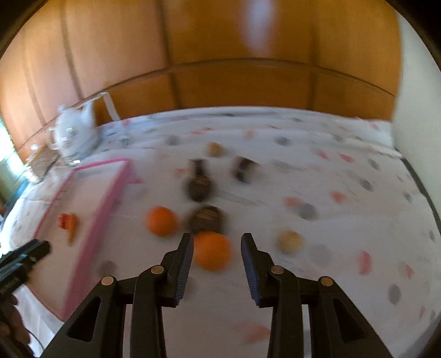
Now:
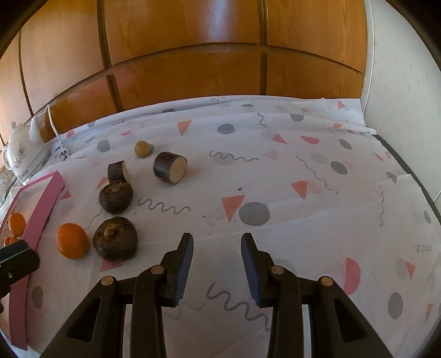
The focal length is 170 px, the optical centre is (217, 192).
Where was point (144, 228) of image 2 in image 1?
[226, 216]
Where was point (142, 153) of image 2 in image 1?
[216, 153]
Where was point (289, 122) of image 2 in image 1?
[332, 141]
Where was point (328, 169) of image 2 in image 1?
[359, 185]
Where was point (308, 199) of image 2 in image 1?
[343, 207]
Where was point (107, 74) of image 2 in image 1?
[168, 73]
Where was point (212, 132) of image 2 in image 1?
[272, 143]
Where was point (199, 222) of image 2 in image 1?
[269, 214]
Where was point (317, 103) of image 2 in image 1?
[354, 123]
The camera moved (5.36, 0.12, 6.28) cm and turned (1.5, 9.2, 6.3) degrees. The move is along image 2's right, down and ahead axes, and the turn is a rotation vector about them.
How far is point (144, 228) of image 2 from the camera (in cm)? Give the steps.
In image 1: (226, 216)
Lens distortion: too large to triangulate
Depth by eye ≈ 15.7 cm
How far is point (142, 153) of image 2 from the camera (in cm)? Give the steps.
In image 1: (216, 153)
Lens distortion: too large to triangulate
Depth by eye ≈ 23.9 cm
